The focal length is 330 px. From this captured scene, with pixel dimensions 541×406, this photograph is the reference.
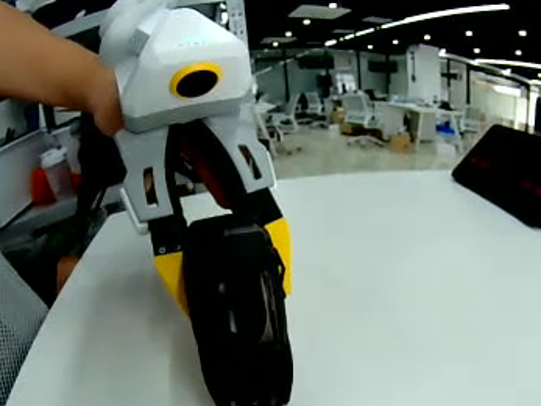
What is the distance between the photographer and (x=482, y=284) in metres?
0.227

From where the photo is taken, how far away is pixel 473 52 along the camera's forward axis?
449.6cm

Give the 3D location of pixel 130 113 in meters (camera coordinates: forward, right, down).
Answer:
(0.167, -0.075, -0.053)

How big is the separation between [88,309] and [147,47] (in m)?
0.214

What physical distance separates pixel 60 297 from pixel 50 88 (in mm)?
196

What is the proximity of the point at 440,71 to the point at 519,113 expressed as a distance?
58.43 inches

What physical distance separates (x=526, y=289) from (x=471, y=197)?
241 mm

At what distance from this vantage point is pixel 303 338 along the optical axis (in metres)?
0.192

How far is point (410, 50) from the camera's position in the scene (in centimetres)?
483.4

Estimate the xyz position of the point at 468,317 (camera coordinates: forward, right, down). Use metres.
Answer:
(0.193, 0.141, 0.073)

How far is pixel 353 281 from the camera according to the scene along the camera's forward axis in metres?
0.246

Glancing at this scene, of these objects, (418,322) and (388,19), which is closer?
(418,322)

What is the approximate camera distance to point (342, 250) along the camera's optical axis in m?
0.296

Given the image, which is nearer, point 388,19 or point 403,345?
point 403,345

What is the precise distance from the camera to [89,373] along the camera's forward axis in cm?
17.0

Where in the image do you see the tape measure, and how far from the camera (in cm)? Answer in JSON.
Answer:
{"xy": [245, 328], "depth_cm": 13.3}

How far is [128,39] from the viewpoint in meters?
0.160

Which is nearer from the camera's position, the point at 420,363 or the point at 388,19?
the point at 420,363
